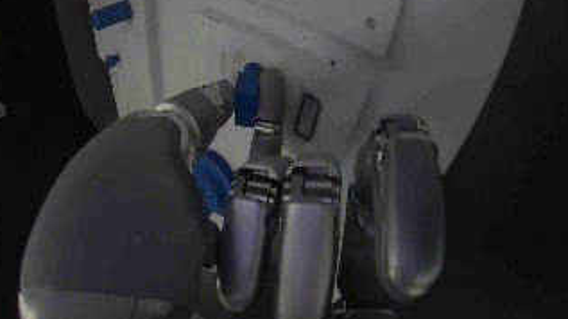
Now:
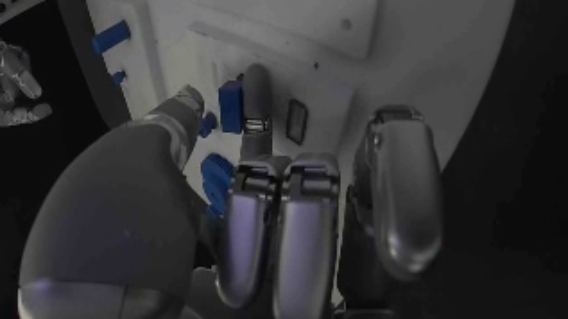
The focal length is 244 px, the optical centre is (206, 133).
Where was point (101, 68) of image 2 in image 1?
[90, 52]
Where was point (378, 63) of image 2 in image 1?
[393, 66]
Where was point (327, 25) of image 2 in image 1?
[350, 23]
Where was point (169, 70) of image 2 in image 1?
[169, 58]
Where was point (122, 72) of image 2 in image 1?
[116, 56]
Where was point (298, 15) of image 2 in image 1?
[323, 9]
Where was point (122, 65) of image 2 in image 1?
[117, 48]
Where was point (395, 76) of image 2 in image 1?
[407, 79]
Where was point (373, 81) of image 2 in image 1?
[387, 83]
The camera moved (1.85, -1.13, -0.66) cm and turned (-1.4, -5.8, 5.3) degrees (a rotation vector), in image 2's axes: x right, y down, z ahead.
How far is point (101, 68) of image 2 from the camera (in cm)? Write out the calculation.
Match in image 1: (90, 52)
Lens distortion: too large to triangulate
Depth ≈ 46.7 cm
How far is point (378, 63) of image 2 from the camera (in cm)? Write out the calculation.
Match in image 1: (393, 66)
Lens distortion: too large to triangulate
Depth ≈ 8.9 cm
